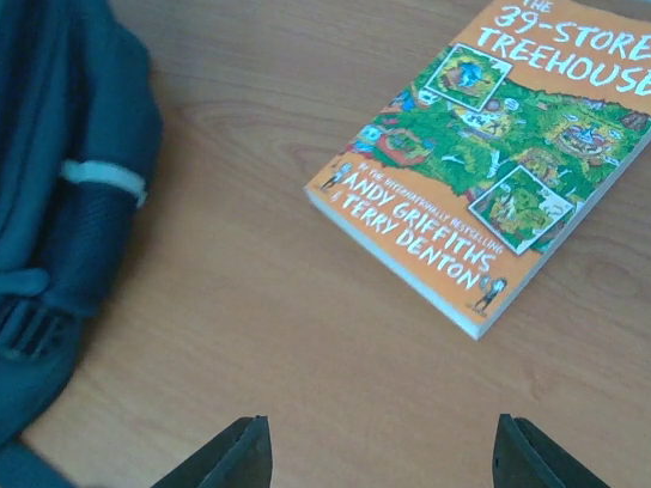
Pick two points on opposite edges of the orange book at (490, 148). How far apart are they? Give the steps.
Real span ~ 19.8 cm
Edges: (388, 268), (607, 12)
Span in pixels = sqrt((607 - 388)**2 + (268 - 12)**2) = 337 px
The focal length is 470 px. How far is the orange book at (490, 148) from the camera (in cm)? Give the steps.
Distance = focal length * real span / span in pixels = 470 * 19.8 / 337 = 27.6 cm
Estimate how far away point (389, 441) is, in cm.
24.3
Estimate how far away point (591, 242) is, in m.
0.26
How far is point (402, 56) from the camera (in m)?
0.32
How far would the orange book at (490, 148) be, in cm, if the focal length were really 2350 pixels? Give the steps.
Distance = focal length * real span / span in pixels = 2350 * 19.8 / 337 = 138.1 cm
